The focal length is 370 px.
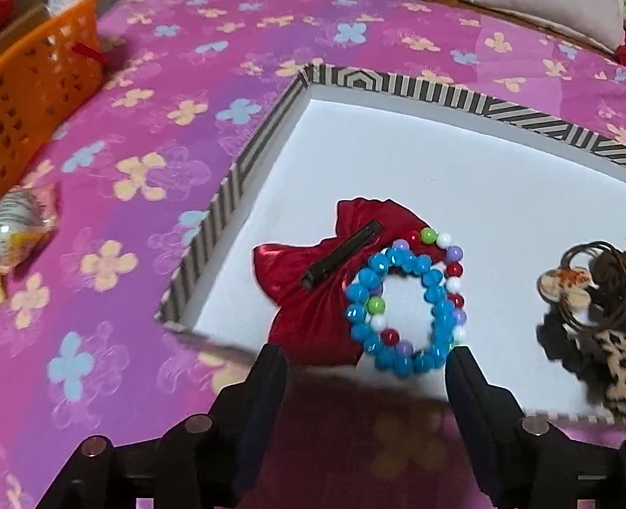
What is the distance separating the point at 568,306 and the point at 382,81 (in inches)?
8.25

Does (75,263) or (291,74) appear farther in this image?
(291,74)

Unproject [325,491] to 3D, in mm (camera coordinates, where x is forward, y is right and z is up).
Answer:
(143, 3, -107)

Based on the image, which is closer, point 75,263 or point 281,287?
point 281,287

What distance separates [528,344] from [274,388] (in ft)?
0.480

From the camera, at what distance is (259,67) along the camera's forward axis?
34.8 cm

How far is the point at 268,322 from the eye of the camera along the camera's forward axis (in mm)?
190

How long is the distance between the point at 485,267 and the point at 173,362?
0.184 m

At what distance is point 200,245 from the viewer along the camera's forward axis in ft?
0.597

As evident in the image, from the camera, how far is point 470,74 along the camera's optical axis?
338 millimetres

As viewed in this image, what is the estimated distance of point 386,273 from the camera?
0.653 ft

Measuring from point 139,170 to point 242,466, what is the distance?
0.788 ft

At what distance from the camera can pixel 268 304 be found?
195 mm

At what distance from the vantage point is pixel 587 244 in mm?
200

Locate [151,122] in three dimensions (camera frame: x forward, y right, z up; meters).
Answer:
(0.304, -0.152, 0.120)

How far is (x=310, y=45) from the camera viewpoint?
37.5 cm

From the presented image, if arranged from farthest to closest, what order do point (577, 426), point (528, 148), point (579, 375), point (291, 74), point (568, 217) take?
point (291, 74)
point (528, 148)
point (568, 217)
point (579, 375)
point (577, 426)

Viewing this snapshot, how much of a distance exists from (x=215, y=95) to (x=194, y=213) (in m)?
0.149

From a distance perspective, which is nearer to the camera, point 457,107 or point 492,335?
point 492,335

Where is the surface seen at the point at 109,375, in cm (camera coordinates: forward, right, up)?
(17.7, -11.6, -6.5)

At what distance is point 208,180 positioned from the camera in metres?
0.252

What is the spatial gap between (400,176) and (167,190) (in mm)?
164

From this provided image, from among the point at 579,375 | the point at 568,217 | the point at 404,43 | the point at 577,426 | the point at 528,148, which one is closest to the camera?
the point at 577,426
